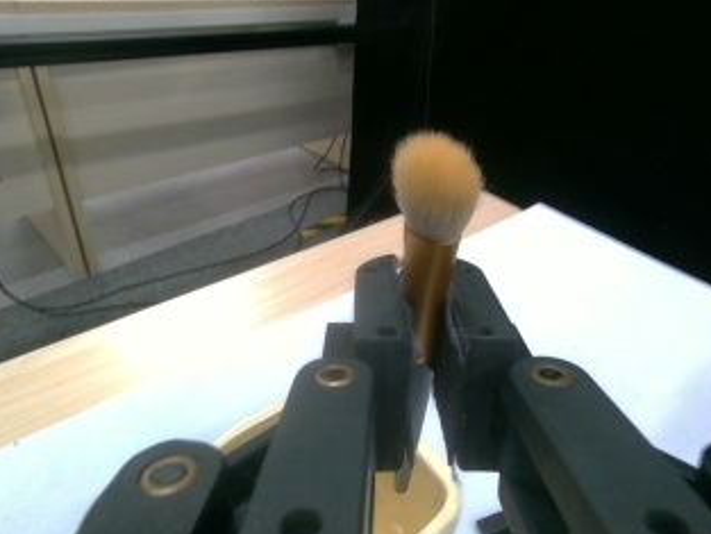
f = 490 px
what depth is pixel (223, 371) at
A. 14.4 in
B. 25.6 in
A
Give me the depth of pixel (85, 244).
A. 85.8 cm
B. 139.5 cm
B
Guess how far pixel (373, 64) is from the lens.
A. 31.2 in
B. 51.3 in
B
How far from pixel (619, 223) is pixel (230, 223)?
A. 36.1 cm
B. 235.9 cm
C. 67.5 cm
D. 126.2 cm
D
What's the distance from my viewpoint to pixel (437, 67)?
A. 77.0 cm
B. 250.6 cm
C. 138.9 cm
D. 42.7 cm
C
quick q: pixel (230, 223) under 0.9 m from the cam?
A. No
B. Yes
A
